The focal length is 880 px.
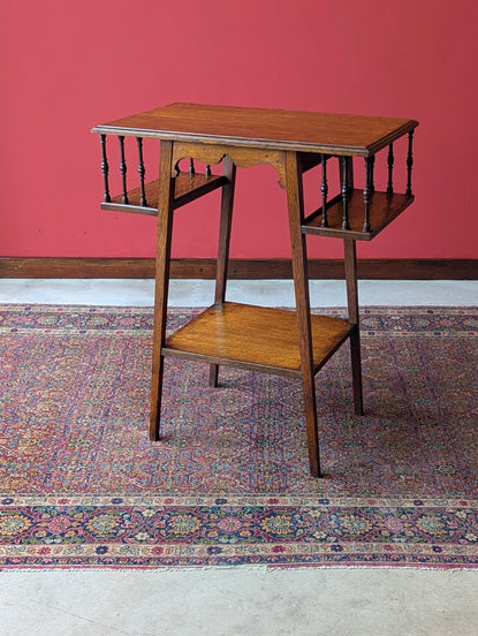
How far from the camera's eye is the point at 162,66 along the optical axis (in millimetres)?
4274

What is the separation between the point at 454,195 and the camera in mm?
4374

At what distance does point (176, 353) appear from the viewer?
9.49 feet

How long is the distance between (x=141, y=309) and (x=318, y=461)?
5.27ft

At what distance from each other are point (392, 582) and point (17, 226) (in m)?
2.95

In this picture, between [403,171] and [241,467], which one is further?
[403,171]

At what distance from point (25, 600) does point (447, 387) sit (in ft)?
5.86

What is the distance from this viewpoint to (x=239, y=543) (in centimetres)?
254

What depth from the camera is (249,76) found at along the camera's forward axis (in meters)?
4.26

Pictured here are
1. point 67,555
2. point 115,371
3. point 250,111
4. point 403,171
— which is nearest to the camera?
point 67,555

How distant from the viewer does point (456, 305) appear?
13.7 feet

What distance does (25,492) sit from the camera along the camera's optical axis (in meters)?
2.79

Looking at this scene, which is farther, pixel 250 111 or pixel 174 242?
pixel 174 242

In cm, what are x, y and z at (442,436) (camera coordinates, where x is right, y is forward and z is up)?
(71, 306, -41)

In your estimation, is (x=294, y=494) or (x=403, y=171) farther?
(x=403, y=171)

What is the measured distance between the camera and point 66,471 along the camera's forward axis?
289cm

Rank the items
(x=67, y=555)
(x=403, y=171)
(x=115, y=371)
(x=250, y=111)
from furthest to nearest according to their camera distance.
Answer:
(x=403, y=171) > (x=115, y=371) > (x=250, y=111) > (x=67, y=555)

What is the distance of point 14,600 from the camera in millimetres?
2329

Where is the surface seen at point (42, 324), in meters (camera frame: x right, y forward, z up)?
(-0.90, 4.01, -0.03)

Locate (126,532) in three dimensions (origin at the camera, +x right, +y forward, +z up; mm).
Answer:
(-328, 2590, -623)

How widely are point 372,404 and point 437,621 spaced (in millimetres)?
1139

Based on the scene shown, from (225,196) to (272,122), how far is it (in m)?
0.44

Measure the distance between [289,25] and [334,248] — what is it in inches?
44.6
